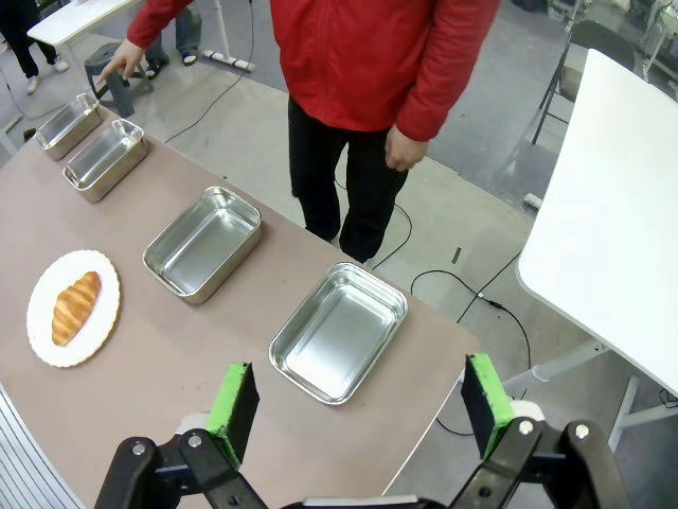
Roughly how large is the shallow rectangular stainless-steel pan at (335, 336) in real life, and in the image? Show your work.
True size ~ 18.9 cm
Edges: (299, 386), (376, 278)
Size in pixels = sqrt((376 - 299)**2 + (386 - 278)**2) = 133 px
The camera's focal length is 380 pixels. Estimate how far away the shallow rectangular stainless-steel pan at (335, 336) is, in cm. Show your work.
Distance = focal length * true size / size in pixels = 380 * 18.9 / 133 = 54.0 cm
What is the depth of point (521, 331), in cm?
145.7
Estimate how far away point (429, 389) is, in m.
0.52
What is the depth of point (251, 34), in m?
2.50
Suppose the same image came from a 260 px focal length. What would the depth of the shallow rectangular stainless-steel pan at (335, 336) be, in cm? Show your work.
Distance = focal length * true size / size in pixels = 260 * 18.9 / 133 = 36.9 cm
